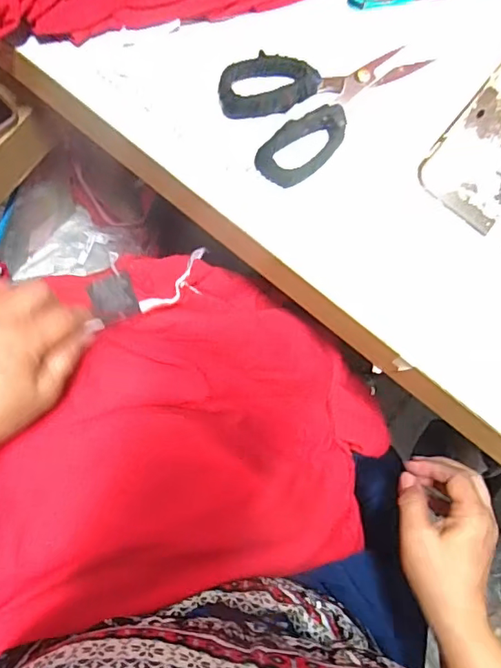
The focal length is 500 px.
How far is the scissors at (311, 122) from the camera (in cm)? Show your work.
Opposite edges: (225, 68), (425, 66)
Actual size across the view ≈ 15.2 cm
Apparent size = √((425 - 225)² + (68 - 66)²) = 200 px
Depth = focal length × actual size / apparent size = 500 × 15.2 / 200 = 38.0 cm
